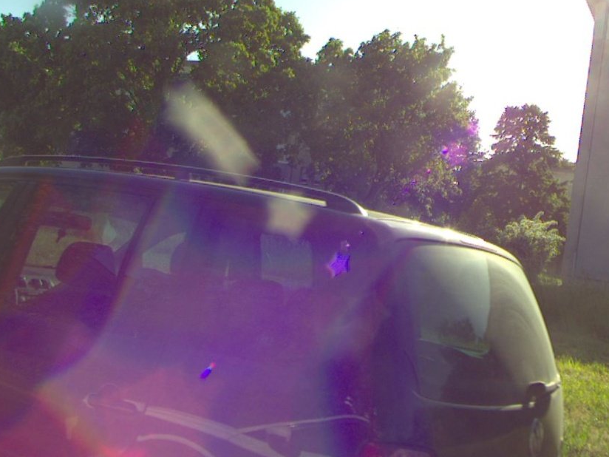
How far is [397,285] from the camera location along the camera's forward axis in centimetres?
195

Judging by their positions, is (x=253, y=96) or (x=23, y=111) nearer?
(x=23, y=111)

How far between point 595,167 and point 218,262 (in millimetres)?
41199

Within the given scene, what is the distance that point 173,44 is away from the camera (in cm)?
3571

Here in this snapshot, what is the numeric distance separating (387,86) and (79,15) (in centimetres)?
1684

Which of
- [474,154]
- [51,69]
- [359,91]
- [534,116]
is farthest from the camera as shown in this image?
[474,154]

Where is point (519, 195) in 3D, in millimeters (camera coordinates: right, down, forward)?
(15096, -2244, 49876)

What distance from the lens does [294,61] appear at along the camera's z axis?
45.2 m

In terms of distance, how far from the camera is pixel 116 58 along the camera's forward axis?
37.0 meters

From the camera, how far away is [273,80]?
129 feet

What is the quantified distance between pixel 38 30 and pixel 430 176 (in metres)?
22.4

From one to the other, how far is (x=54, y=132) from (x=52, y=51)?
3770 millimetres

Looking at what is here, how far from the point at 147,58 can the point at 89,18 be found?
10.5 ft

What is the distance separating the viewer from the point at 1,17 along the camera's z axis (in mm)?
38450

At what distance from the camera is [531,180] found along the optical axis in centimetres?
5038

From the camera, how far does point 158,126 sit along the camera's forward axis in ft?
114

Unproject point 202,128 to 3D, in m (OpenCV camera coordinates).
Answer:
(-5.38, -5.13, 39.41)

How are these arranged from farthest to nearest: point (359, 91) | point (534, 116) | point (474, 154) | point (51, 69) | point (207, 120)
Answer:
point (474, 154), point (534, 116), point (359, 91), point (207, 120), point (51, 69)

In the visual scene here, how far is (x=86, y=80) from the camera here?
35.5 metres

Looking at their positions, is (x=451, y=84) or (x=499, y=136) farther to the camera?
(x=499, y=136)

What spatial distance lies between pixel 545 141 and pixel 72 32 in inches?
1264

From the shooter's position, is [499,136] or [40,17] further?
[499,136]

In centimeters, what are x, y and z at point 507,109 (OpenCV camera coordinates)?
(1472, -836, 5165)
